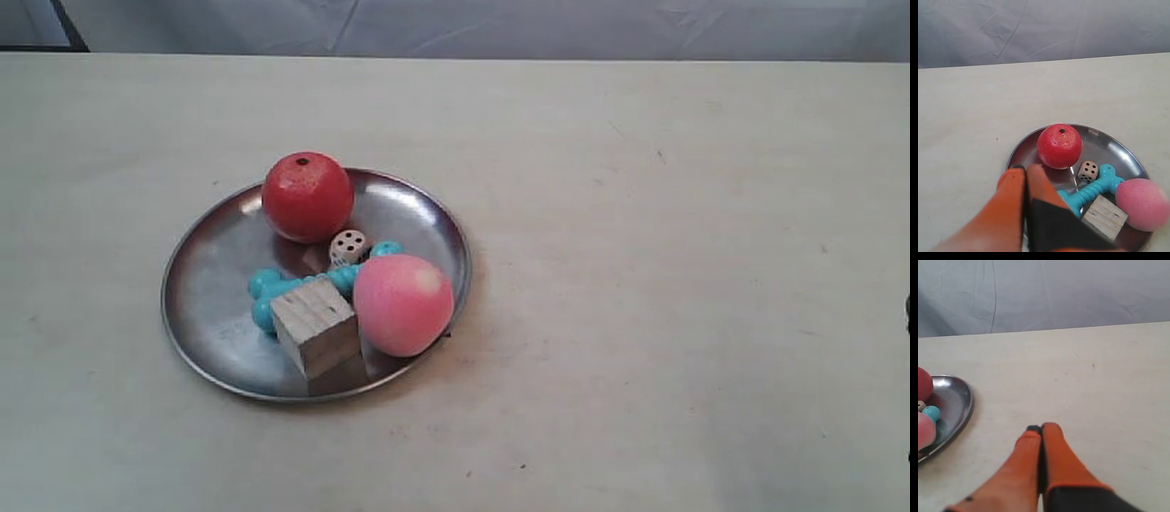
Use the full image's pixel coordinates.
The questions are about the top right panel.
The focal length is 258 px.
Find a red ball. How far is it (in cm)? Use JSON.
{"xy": [1060, 146], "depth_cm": 44.3}
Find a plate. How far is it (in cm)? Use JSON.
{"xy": [1119, 147], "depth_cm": 51.6}
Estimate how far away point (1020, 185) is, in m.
0.09
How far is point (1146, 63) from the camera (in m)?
0.76
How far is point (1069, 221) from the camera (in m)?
0.07
